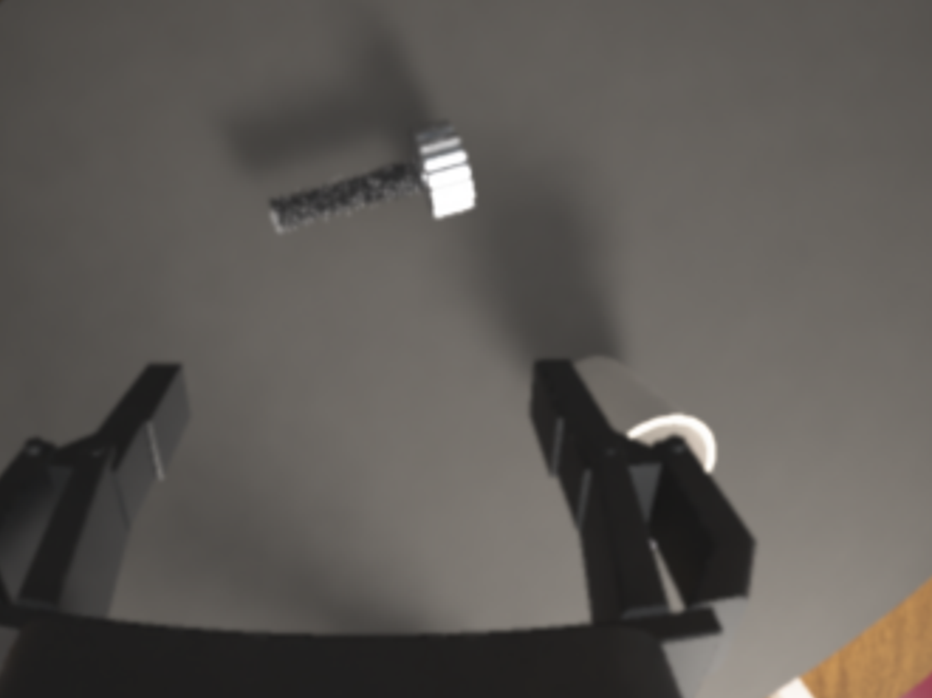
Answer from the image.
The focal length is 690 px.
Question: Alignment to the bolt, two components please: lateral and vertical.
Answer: right 10 mm / up 13 mm

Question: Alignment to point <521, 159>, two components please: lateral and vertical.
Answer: right 83 mm / up 17 mm

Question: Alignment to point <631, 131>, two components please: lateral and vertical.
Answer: right 151 mm / up 35 mm

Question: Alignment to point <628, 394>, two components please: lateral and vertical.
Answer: right 146 mm / down 108 mm

